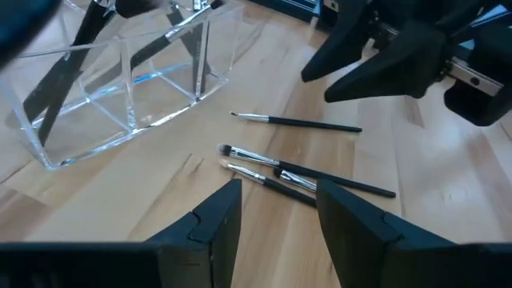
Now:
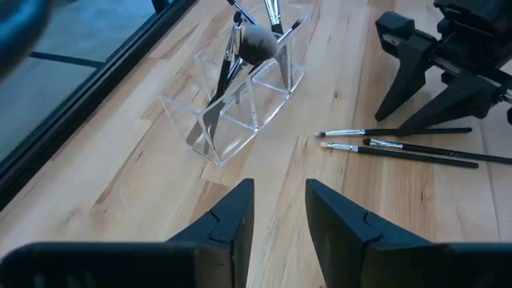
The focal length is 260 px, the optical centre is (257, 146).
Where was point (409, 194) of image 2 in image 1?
[316, 258]
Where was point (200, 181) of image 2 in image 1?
[1, 188]
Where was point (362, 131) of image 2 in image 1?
[276, 162]
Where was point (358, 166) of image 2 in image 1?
[260, 206]
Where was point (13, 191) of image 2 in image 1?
out of view
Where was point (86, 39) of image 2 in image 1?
out of view
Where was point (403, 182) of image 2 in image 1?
[312, 240]
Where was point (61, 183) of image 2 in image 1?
out of view
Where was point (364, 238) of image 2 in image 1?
on the gripper
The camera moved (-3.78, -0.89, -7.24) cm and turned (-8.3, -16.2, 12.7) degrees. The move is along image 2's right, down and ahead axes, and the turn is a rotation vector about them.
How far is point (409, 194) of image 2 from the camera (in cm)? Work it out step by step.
Same point in image 1: (316, 258)
Lens distortion: small
Corrected for the turn = (316, 258) rotated by (8.3, 16.2, -12.7) degrees = (417, 202)
Parallax in x = 417 − 409 = 8 px, too small to triangulate
Estimated depth ≈ 22.8 cm
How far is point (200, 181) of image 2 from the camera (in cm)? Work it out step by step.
Same point in image 1: (1, 188)
Lens distortion: small
Corrected for the turn = (1, 188) rotated by (8.3, 16.2, -12.7) degrees = (128, 183)
Parallax in x = 128 − 200 = -72 px
Pixels from centre = 128 − 257 = -129 px
Depth = (focal length × move right − pixels from centre × move ahead) / parallax = (260 × (-3.78) − (-129) × (-7.24)) / (-72) = (-982.8 − 933.96) / (-72) = -1916.76 / (-72) = 26.6 cm
